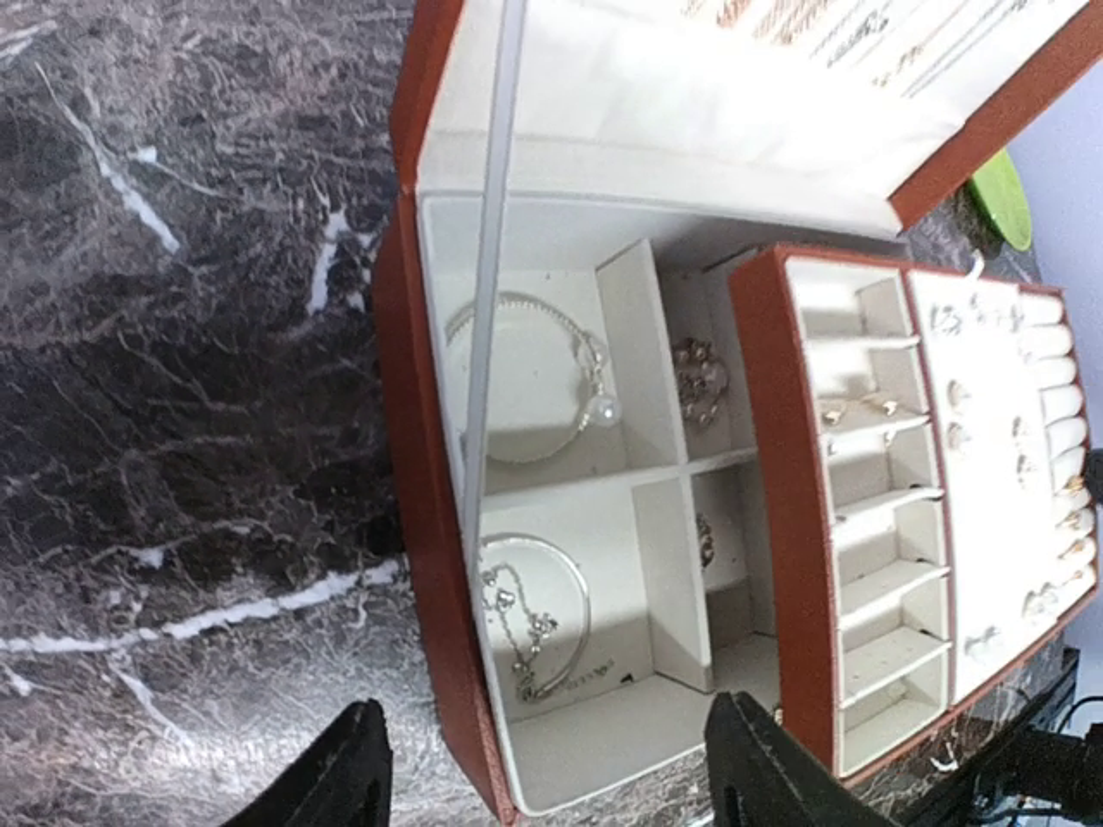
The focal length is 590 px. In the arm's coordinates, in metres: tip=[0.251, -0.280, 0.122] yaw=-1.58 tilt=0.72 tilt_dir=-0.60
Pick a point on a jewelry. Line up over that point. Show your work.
Jewelry: pixel (698, 369)
Spot straight below the gripper: (466, 667)
Error right in the image ~ 0.113 m
Error up in the image ~ 0.093 m
Image right, in the arm's axes = (cos(yaw), sin(yaw)) = (cos(-1.58), sin(-1.58)) = (-0.009, -1.000)
Image up, in the arm's axes = (-sin(yaw), cos(yaw)) = (1.000, -0.009)
Move = error right * image right + error up * image up = 0.113 * (-0.009, -1.000) + 0.093 * (1.000, -0.009) = (0.092, -0.114) m
Goal = tip + move = (0.251, -0.280) + (0.092, -0.114) = (0.343, -0.394) m
Length of the move = sqrt(0.092**2 + (-0.114)**2) = 0.146 m
Lined up before the move (within 0.02 m)? 0.146 >= 0.02, so no
